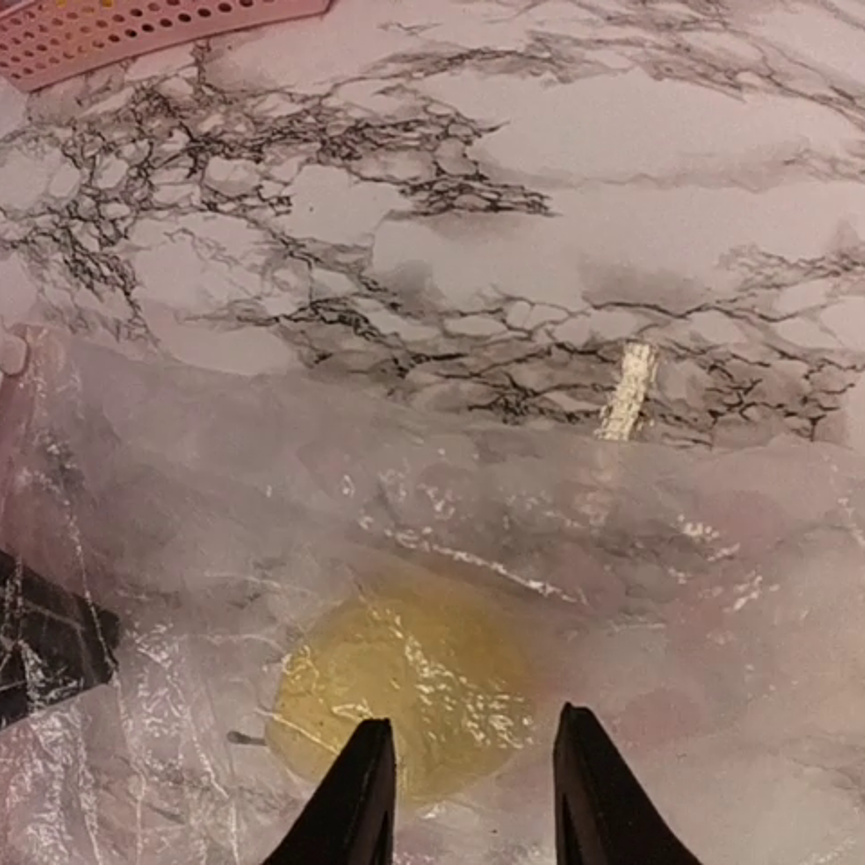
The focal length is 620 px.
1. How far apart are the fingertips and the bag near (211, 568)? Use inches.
6.8
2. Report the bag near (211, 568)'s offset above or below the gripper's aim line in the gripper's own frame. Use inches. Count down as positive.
2.6
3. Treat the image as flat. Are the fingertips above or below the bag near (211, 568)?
below
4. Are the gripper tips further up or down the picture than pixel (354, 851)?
up
